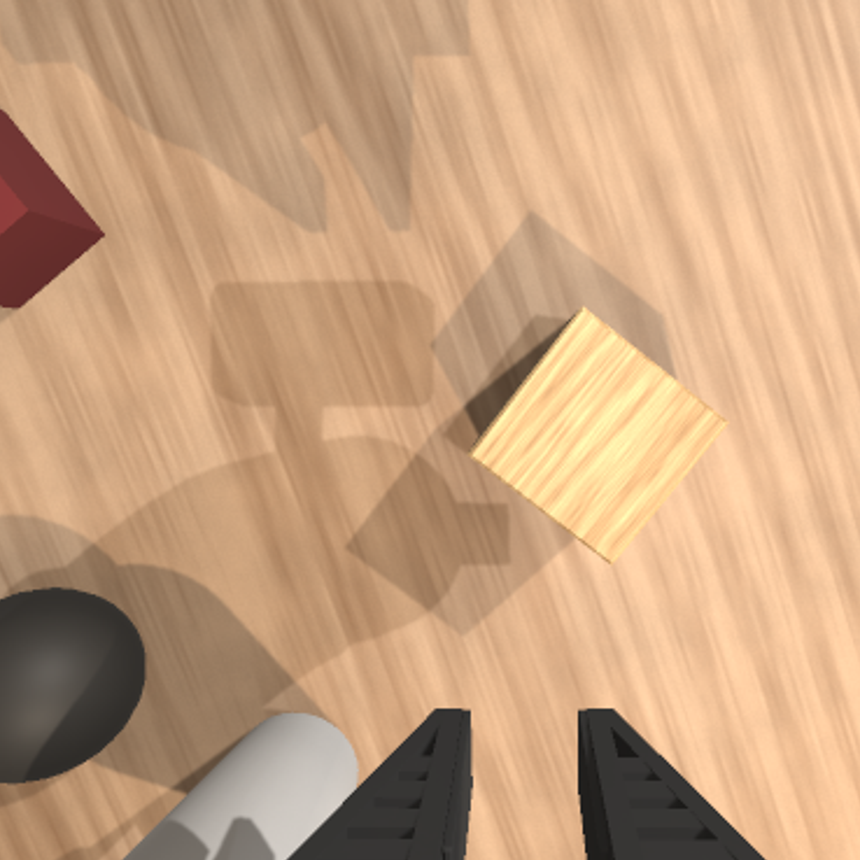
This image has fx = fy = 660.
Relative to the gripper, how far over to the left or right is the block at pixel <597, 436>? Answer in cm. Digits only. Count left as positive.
-2.1
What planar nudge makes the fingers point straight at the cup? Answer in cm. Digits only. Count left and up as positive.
[8.1, -8.0]
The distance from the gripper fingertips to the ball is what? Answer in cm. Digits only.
18.3
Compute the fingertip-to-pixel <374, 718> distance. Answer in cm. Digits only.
18.4
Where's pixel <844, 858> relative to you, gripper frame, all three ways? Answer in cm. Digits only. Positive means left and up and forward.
[-12.9, -14.9, 14.5]
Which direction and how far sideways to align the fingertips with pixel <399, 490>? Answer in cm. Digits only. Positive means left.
4.6
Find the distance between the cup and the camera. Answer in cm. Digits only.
19.3
